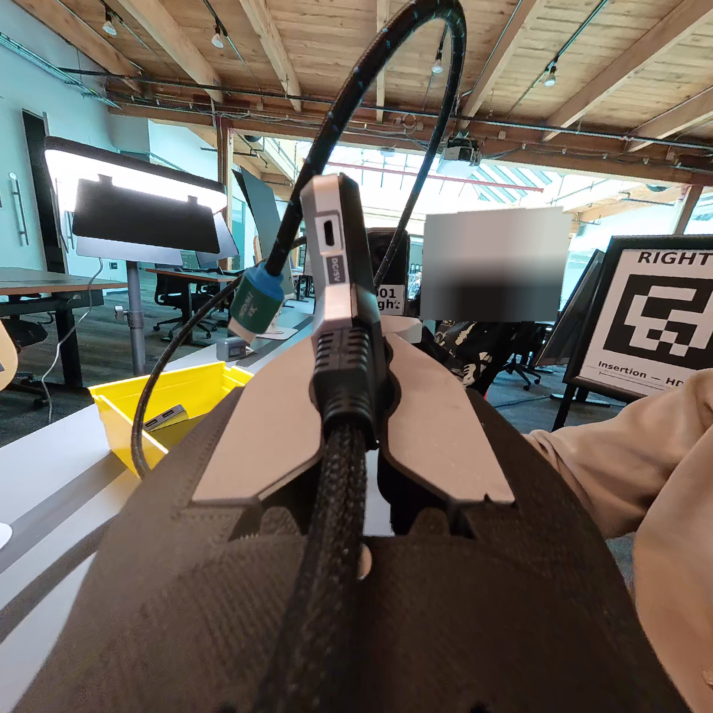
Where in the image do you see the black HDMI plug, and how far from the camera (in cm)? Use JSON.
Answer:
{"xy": [344, 376], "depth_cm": 8.0}

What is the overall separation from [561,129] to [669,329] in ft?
16.011

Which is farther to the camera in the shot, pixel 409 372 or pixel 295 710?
pixel 409 372

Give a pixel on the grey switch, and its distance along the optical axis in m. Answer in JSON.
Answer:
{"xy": [335, 250], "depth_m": 0.098}

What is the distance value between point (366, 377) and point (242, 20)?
5.031 metres

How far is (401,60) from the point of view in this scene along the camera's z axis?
3.577 m

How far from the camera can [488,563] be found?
5.0 cm

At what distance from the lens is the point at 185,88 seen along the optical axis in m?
4.509

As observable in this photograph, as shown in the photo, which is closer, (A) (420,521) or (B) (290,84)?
(A) (420,521)

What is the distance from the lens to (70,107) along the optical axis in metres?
4.166

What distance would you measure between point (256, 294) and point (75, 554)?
1.226ft

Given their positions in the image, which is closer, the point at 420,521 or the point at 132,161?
the point at 420,521

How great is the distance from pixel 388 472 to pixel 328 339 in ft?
0.136

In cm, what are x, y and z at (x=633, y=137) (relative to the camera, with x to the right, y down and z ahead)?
(357.5, -282.7, 386.2)

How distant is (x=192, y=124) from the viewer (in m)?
4.845

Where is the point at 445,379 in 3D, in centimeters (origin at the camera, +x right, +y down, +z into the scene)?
(2.9, 0.8, 9.7)

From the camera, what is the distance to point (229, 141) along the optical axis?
4.852 meters

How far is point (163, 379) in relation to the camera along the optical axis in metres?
0.505

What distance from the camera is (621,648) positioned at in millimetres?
44
